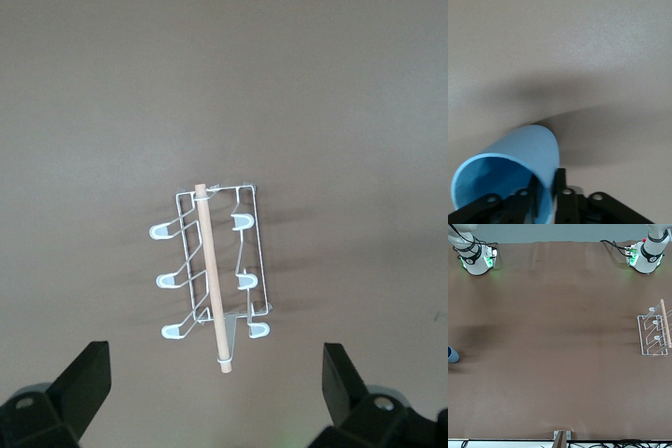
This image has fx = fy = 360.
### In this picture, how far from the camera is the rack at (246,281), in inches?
18.8

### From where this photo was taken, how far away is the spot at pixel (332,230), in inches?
24.2

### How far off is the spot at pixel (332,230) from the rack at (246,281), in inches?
8.6

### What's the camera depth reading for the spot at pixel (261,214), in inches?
24.5

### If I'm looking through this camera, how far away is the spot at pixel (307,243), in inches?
24.5

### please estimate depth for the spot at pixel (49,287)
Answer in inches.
26.5

